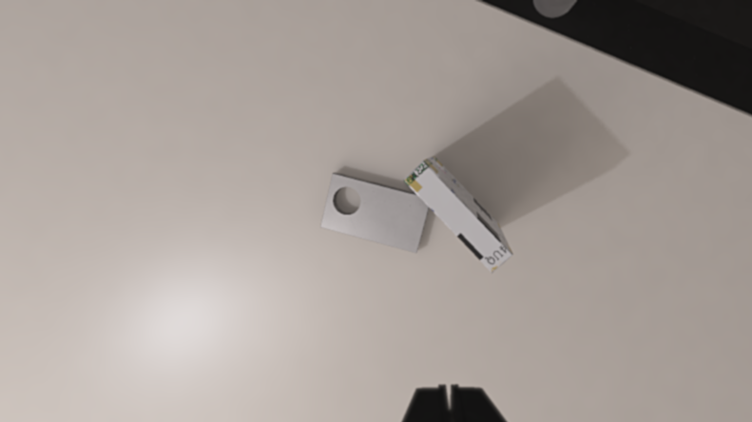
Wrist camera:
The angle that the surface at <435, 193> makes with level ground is 0 degrees.
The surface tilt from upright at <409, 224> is 90 degrees.
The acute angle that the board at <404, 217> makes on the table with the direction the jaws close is 15 degrees.
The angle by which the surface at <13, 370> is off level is 0 degrees.
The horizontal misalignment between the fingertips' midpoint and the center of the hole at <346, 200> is 9.7 cm.
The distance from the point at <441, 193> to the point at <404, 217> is 12.9 cm.
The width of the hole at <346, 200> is 2.5 cm.
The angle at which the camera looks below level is 78 degrees.
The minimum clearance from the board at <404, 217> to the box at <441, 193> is 0.8 cm.
